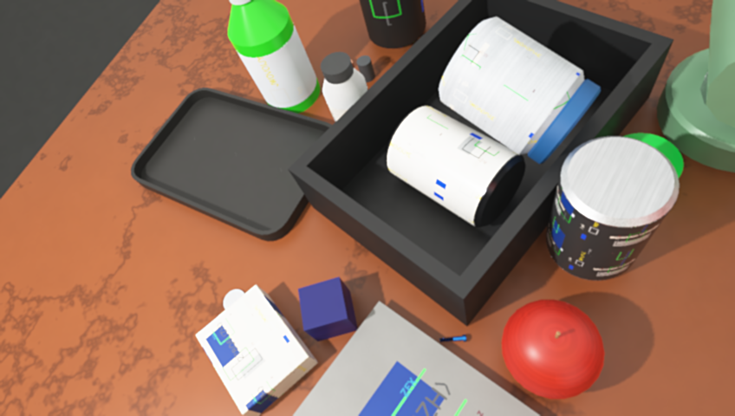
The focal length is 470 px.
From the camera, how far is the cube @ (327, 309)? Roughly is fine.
16 inches.
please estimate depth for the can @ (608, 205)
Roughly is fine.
12 inches.
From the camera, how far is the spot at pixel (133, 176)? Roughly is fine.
22 inches.
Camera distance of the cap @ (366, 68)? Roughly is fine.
22 inches.
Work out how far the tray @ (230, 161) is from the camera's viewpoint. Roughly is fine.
22 inches.
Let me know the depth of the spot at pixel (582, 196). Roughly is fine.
13 inches.
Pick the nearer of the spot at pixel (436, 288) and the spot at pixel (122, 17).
The spot at pixel (436, 288).
